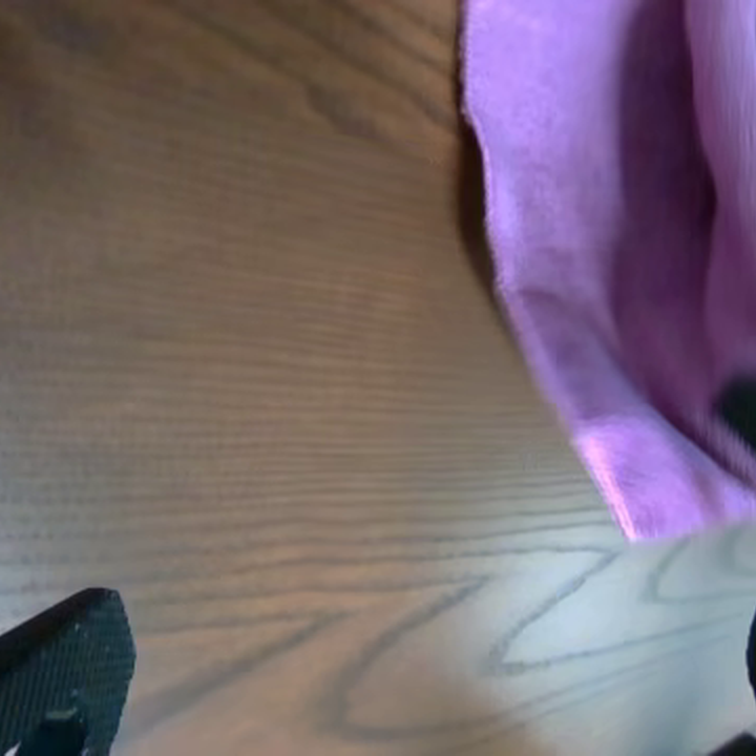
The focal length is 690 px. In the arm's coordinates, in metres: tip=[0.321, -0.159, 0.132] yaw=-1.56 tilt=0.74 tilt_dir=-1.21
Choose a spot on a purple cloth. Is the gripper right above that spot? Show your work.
Purple cloth: pixel (647, 108)
Spot straight below the gripper: (108, 410)
Error right in the picture: about 0.245 m
Error up in the picture: about 0.109 m
Picture right, in the arm's axes = (cos(yaw), sin(yaw)) = (cos(-1.56), sin(-1.56)) = (0.011, -1.000)
Picture up, in the arm's axes = (-sin(yaw), cos(yaw)) = (1.000, 0.011)
Move = error right * picture right + error up * picture up = 0.245 * (0.011, -1.000) + 0.109 * (1.000, 0.011) = (0.112, -0.244) m
New position = tip + move = (0.321, -0.159) + (0.112, -0.244) = (0.433, -0.403) m
Length of the move = sqrt(0.112^2 + (-0.244)^2) = 0.268 m
Lined up (within 0.02 m)? 0.268 >= 0.02, so no
